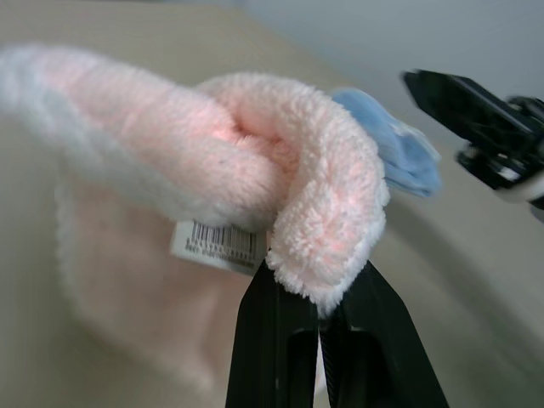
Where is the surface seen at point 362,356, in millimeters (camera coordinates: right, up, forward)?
(17, -28, 62)

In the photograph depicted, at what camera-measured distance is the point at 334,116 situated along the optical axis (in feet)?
0.240

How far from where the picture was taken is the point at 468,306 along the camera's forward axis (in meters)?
0.337

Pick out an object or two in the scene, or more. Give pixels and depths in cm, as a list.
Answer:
- white barcode label (218, 246): 8.3 cm

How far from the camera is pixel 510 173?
0.714ft

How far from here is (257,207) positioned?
0.256 feet

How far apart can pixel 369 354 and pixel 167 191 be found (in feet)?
0.180

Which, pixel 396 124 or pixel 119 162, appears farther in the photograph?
pixel 396 124

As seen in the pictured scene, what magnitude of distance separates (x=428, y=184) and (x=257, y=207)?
424mm

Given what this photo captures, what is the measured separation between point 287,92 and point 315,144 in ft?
0.061

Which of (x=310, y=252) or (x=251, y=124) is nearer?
(x=310, y=252)

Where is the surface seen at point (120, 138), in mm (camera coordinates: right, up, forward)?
(-35, 15, 76)

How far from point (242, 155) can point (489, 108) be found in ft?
0.665

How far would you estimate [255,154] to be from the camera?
8.1 centimetres

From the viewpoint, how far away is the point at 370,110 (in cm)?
47.6

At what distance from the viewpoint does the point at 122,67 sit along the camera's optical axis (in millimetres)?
81

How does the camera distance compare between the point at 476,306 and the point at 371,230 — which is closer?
the point at 371,230

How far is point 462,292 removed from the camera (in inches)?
13.72
